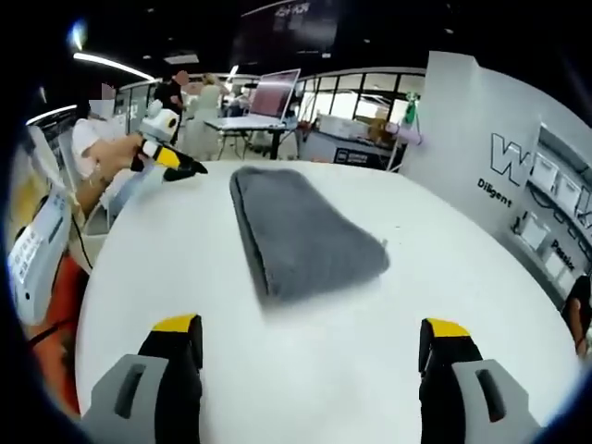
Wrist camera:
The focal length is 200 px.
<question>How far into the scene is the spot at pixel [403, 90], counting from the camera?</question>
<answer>265.1 cm.</answer>
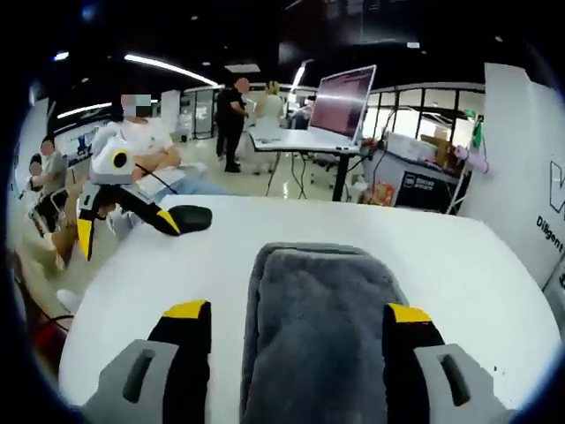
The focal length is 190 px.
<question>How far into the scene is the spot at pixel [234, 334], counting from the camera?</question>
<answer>15.8 cm.</answer>
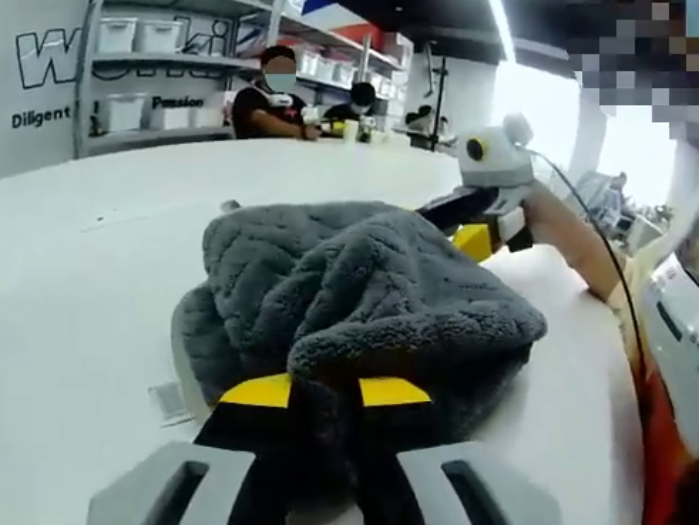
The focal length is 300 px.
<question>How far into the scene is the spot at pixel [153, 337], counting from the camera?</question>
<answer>16.2 cm.</answer>
